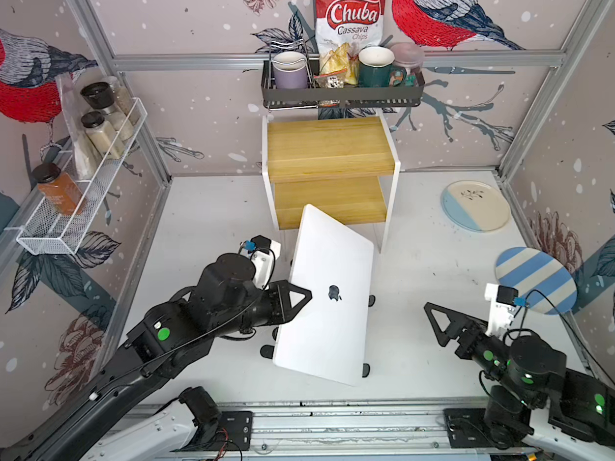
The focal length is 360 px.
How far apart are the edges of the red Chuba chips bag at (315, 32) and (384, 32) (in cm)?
16.9
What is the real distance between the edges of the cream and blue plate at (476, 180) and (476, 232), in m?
0.20
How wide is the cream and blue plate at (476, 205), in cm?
21.5
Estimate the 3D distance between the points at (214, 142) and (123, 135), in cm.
34.4
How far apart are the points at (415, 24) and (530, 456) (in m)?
1.00
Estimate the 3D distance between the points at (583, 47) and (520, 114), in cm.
25.5
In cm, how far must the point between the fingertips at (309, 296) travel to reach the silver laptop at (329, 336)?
9.7
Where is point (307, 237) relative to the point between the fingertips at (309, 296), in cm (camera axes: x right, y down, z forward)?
-0.3, -10.5, 3.1
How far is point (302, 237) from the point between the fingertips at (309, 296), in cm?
11.0
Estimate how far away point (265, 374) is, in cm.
82.5
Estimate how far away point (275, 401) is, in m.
0.80
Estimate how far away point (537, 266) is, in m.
1.00
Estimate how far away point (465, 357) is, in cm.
61.7
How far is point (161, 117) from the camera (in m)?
1.10
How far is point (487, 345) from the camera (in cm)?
60.0
